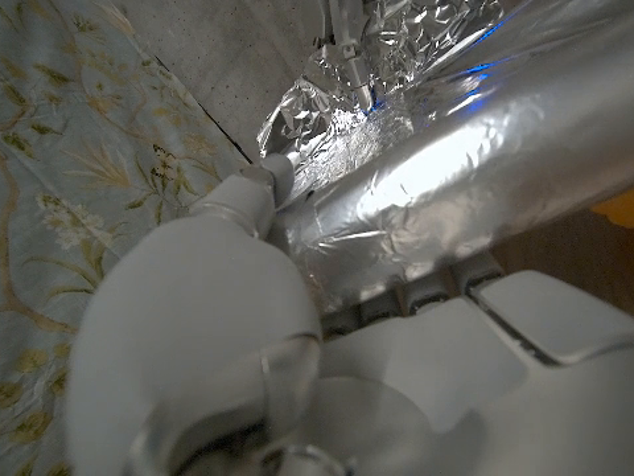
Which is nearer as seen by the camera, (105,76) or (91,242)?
(91,242)

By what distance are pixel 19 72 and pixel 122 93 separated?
164 mm

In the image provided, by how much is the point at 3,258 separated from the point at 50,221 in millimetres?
74

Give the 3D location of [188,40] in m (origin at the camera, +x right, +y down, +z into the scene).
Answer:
(-0.368, -0.528, 0.908)

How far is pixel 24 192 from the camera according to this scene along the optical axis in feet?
1.508

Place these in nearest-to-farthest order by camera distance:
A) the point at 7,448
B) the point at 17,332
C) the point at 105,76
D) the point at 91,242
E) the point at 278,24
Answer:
the point at 7,448, the point at 17,332, the point at 91,242, the point at 105,76, the point at 278,24

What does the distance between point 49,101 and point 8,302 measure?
335 mm

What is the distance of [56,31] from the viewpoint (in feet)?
2.100

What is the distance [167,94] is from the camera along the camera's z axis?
0.776 m

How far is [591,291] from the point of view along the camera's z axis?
17.8 cm

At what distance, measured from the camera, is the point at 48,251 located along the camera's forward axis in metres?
0.449

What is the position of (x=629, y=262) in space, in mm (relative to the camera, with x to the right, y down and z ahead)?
(205, 15, 174)

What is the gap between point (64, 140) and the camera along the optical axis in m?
0.539

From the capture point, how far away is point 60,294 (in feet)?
1.438

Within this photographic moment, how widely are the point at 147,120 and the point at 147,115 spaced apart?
0.015 meters

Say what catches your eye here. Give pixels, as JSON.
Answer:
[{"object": "shiny roll", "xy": [522, 146]}]

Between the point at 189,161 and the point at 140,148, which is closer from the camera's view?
the point at 140,148

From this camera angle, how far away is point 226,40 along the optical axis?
2.829 feet
